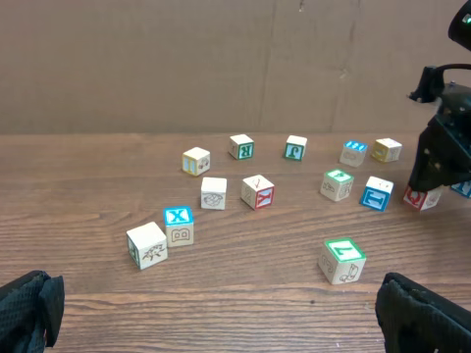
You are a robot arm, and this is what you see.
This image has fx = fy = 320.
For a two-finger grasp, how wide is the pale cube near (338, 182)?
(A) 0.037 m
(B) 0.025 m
A
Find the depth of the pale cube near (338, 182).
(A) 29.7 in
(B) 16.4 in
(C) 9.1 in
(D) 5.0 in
B
